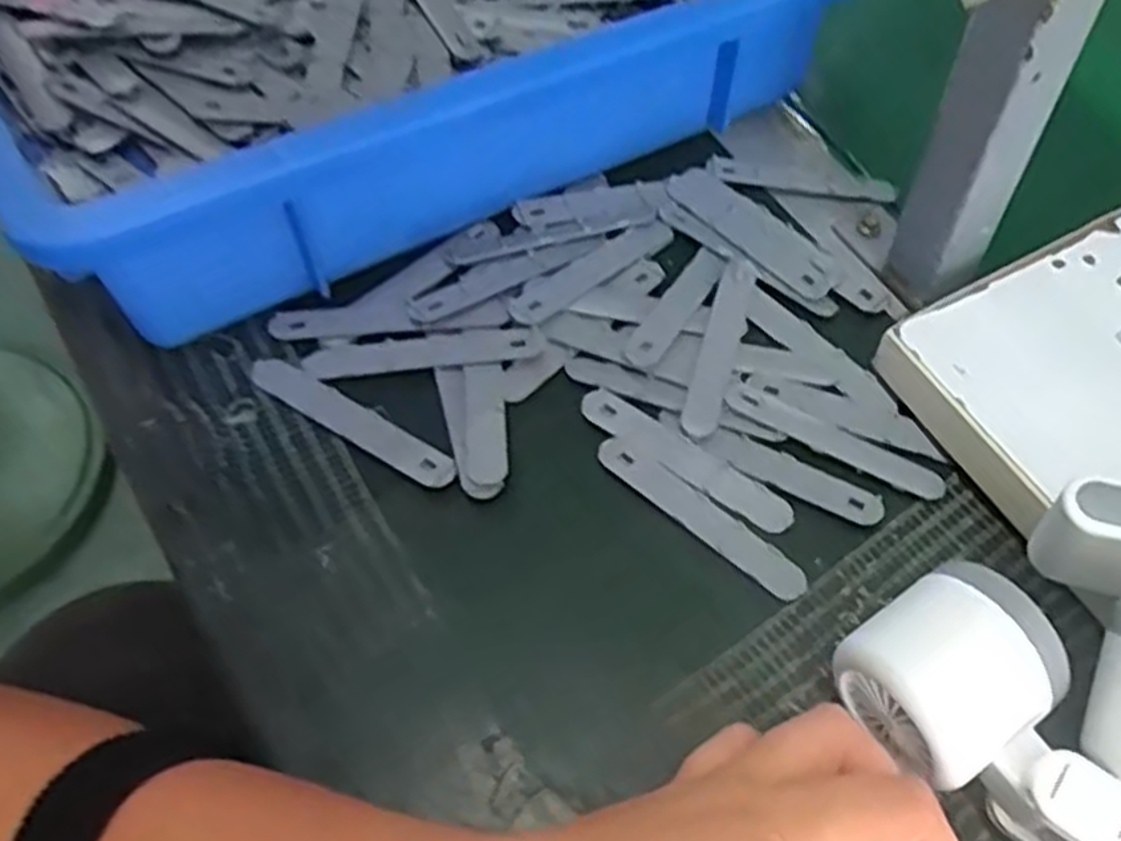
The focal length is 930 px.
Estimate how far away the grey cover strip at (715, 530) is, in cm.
36.0
